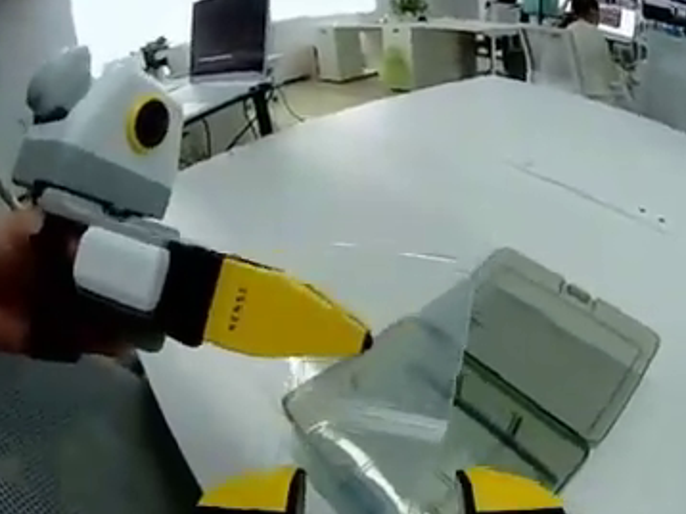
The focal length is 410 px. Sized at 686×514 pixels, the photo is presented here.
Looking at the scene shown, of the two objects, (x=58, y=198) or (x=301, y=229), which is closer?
(x=58, y=198)

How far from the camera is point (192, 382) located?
1.060 feet

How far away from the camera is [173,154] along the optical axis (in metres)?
0.183

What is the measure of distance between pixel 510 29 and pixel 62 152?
3.996 meters

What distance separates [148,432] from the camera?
280mm

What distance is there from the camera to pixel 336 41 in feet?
13.453

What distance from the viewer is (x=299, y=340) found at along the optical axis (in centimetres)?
11.9

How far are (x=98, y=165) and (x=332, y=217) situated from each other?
0.382 meters

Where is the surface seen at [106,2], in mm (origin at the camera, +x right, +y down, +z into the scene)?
(-2296, -2494, 2826)

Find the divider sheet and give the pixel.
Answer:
[393, 399]

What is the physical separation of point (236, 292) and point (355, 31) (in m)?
4.801

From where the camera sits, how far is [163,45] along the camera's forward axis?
7.604ft

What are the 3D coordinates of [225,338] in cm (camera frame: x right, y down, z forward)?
(-3.6, 2.4, 11.8)

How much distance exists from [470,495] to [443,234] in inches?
15.31

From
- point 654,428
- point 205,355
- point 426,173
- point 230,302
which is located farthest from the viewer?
point 426,173

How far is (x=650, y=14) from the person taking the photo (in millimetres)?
2828

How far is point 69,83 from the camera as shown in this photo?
0.139 metres

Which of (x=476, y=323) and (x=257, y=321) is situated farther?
(x=476, y=323)
